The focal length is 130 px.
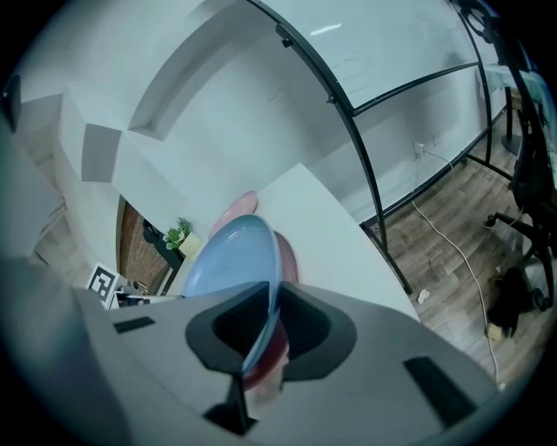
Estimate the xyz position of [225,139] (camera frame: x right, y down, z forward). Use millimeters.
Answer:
(-263, -398, 580)

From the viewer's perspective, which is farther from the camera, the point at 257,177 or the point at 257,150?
the point at 257,177

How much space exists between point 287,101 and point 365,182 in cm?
62.3

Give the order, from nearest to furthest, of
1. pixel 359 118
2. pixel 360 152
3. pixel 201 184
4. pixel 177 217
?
pixel 360 152
pixel 359 118
pixel 177 217
pixel 201 184

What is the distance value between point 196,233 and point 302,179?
0.656 metres

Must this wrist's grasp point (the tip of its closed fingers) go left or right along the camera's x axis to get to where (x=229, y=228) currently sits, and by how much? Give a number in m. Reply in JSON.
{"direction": "left", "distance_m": 0.080}

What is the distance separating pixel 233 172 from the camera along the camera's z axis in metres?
0.681

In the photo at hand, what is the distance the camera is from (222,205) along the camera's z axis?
0.771m

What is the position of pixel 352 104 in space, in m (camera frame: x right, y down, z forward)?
(0.202, -0.316, 0.266)

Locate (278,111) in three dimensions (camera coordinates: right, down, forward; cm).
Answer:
(0.3, -49.8, 51.5)

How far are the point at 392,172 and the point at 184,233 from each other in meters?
1.268

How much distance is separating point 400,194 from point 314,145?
2.443 feet

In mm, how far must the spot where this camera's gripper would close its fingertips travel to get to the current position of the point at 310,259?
84

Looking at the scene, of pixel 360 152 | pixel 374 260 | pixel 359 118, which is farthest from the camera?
pixel 359 118

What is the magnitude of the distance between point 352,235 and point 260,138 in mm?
624

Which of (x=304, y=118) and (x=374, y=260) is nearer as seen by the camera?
(x=374, y=260)

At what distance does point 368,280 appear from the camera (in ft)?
0.363

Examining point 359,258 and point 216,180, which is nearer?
point 359,258

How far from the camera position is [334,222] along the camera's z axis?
190mm

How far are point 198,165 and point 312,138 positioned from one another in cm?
62.7

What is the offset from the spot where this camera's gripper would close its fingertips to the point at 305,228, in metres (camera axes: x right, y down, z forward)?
(0.053, -0.037, 0.116)

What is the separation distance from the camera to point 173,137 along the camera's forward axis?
21.38 inches

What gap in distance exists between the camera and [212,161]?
2.097 ft

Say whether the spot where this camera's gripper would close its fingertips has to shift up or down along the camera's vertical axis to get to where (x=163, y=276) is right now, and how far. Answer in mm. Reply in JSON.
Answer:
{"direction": "down", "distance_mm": 573}

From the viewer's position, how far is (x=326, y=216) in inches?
8.20

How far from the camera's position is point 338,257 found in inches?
5.89

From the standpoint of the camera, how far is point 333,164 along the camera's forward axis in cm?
65.6
